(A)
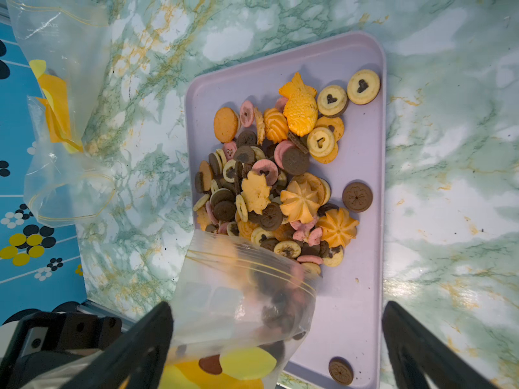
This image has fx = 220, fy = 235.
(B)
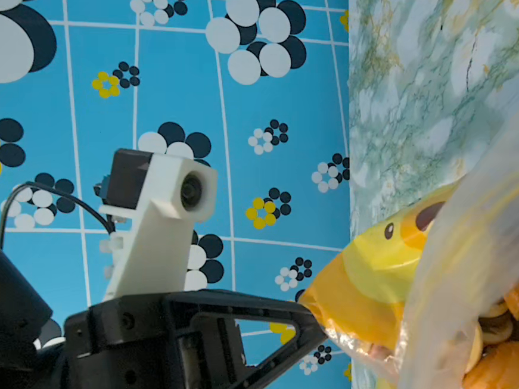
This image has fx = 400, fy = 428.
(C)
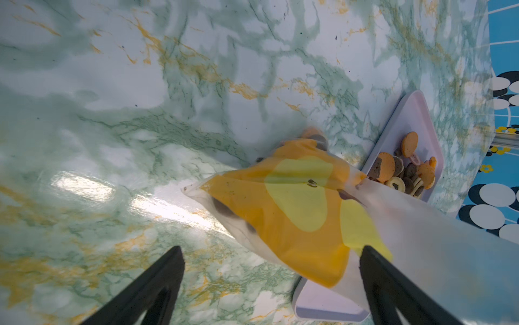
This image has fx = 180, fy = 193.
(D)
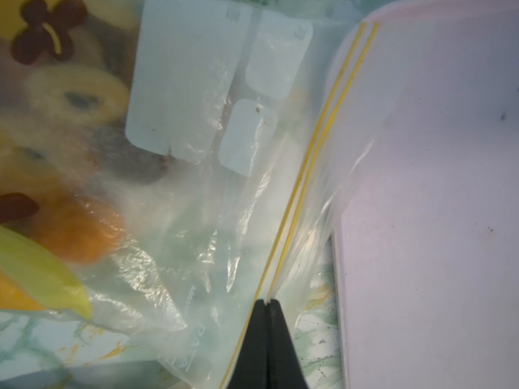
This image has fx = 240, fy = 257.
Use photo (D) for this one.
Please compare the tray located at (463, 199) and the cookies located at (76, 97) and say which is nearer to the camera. The cookies are the nearer one.
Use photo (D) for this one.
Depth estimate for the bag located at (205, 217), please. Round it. About 13 cm from the camera.
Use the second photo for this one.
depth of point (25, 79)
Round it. Estimated at 64 cm.
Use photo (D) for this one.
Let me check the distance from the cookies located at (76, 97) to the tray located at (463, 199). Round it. Close to 21 cm.
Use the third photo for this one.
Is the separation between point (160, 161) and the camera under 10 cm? nope
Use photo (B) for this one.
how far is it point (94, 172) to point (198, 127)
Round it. roughly 15 cm
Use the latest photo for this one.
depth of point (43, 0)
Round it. About 8 cm.
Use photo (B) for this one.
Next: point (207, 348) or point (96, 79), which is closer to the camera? Point (207, 348) is closer to the camera.
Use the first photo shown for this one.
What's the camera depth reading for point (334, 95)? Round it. Maybe 22 cm.
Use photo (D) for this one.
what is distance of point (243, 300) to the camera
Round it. The camera is 15 cm from point (243, 300).
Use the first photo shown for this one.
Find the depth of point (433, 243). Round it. Somewhere near 20 cm.
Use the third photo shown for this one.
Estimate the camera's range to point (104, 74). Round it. Its depth is about 12 cm.
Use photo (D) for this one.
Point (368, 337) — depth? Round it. Point (368, 337) sits about 18 cm away.
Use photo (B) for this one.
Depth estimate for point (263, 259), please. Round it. 65 cm.
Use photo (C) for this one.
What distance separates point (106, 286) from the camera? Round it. Roughly 15 cm.
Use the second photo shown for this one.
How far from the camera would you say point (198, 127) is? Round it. 65 cm.
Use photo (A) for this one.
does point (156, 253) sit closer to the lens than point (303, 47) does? nope
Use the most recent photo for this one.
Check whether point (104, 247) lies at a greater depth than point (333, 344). nope
